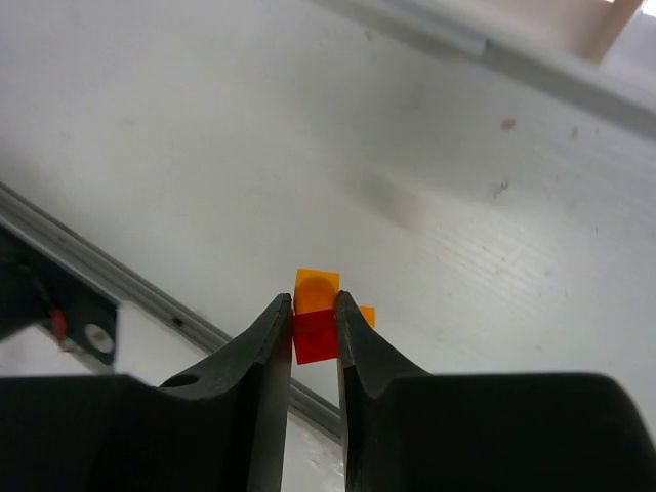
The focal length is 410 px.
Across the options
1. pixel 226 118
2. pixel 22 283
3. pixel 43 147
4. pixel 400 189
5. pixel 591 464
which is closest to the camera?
pixel 591 464

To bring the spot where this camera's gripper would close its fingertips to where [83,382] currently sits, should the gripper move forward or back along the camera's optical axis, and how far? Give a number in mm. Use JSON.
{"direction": "back", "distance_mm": 115}

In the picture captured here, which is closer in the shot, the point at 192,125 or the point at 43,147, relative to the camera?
the point at 192,125

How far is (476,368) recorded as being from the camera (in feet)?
0.72

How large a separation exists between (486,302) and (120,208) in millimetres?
254

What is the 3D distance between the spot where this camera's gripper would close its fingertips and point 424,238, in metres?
0.08

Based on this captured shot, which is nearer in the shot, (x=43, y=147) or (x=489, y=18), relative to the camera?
(x=489, y=18)

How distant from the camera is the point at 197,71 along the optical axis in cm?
22.1

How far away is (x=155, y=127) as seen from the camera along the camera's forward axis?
24.9cm

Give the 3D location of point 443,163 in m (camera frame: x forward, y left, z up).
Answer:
(0.186, -0.052, 0.039)

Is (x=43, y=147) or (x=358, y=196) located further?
(x=43, y=147)

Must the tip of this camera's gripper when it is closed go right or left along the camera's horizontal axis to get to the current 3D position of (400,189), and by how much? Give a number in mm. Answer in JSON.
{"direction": "right", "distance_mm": 40}

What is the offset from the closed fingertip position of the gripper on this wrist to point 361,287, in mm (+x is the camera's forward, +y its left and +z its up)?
(82, -23, -3)

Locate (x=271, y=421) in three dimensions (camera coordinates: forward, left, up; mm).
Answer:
(82, 12, -35)

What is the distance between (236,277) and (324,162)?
0.346ft

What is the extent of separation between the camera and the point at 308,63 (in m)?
0.19

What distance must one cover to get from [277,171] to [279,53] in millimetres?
60

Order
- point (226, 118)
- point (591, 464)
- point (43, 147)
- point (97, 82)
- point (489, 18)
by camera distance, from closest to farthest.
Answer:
point (591, 464), point (489, 18), point (226, 118), point (97, 82), point (43, 147)

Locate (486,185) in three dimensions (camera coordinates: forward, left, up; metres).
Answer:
(0.182, -0.070, 0.029)

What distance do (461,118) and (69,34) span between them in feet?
0.80

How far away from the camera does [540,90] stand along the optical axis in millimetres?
158

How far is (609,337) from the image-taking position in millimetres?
185

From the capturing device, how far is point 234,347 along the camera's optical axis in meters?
0.09

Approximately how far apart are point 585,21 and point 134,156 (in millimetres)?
252

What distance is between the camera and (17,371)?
482mm

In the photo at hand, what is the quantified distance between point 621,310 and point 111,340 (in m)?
0.38

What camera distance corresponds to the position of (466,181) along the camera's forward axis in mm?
184
